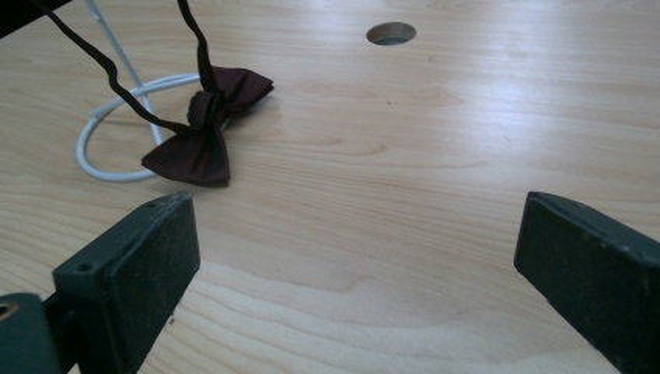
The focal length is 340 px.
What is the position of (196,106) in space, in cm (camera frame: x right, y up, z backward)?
(-9.0, 5.4, -23.1)

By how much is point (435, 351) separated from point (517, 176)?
0.12 metres

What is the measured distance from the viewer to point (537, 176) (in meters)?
0.20

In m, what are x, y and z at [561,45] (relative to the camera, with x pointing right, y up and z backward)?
(0.195, 0.118, -0.282)

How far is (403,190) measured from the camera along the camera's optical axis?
0.21 m

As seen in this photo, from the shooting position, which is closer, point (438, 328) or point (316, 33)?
point (438, 328)

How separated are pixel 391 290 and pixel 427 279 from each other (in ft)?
0.06

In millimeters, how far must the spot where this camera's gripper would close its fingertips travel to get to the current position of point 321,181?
113

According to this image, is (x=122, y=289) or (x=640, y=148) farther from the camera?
(x=640, y=148)

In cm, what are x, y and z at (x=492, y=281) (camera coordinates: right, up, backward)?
(8.1, -4.7, -16.7)

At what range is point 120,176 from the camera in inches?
9.80

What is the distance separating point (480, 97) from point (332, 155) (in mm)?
122

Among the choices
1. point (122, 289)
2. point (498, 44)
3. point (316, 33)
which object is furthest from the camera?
point (316, 33)

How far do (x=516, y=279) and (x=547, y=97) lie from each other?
15.1cm

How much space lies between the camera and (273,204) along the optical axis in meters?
0.22

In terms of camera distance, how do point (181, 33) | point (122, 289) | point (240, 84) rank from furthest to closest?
point (181, 33), point (240, 84), point (122, 289)

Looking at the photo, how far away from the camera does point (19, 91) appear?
0.37 m

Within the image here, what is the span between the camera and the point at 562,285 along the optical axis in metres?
0.08

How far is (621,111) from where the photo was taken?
8.85 inches

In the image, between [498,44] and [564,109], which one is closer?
[564,109]

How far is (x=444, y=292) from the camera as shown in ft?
0.55

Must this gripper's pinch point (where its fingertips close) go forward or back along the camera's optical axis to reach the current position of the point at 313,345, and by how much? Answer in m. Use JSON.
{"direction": "forward", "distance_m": 0.047}

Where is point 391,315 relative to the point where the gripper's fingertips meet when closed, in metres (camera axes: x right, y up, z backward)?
(0.021, -0.056, -0.051)

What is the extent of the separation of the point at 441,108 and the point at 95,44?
0.43 metres

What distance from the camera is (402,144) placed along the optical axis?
0.772 feet

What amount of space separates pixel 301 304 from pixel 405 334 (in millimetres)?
53

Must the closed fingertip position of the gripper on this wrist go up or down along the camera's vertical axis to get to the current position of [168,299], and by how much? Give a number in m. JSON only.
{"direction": "down", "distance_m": 0.020}
